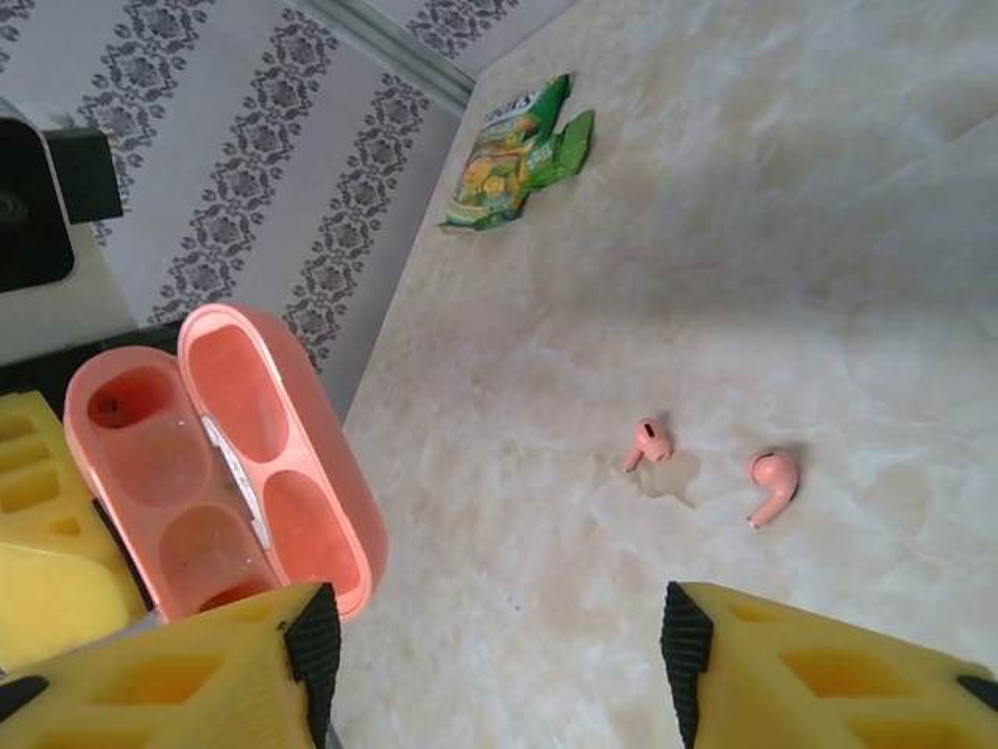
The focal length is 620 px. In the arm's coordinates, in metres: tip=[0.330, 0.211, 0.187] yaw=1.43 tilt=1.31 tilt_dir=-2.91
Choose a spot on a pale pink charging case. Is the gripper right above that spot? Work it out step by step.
Pale pink charging case: pixel (268, 511)
Going straight down, the gripper lands at: (990, 727)
Offset right in the picture ≈ -0.034 m
Offset up in the picture ≈ 0.022 m
Picture right, in the arm's axes = (cos(yaw), sin(yaw)) = (cos(1.43), sin(1.43)) = (0.140, 0.990)
Picture up, in the arm's axes = (-sin(yaw), cos(yaw)) = (-0.990, 0.140)
Move = offset right × picture right + offset up × picture up = -0.034 × (0.140, 0.990) + 0.022 × (-0.990, 0.140) = (-0.027, -0.031) m
Goal = tip + move = (0.330, 0.211) + (-0.027, -0.031) = (0.303, 0.180) m
Length of the move = √((-0.027)² + (-0.031)²) = 0.041 m
Lined up (within 0.02 m)? 0.041 ≥ 0.02, so no
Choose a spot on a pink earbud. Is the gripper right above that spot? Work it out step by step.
Pink earbud: pixel (771, 468)
Going straight down, the gripper lands at: (990, 727)
Offset right in the picture ≈ -0.032 m
Offset up in the picture ≈ 0.095 m
Picture right, in the arm's axes = (cos(yaw), sin(yaw)) = (cos(1.43), sin(1.43)) = (0.140, 0.990)
Picture up, in the arm's axes = (-sin(yaw), cos(yaw)) = (-0.990, 0.140)
Move = offset right × picture right + offset up × picture up = -0.032 × (0.140, 0.990) + 0.095 × (-0.990, 0.140) = (-0.099, -0.018) m
Goal = tip + move = (0.330, 0.211) + (-0.099, -0.018) = (0.231, 0.193) m
Length of the move = √((-0.099)² + (-0.018)²) = 0.101 m
Lined up (within 0.02 m)? 0.101 ≥ 0.02, so no
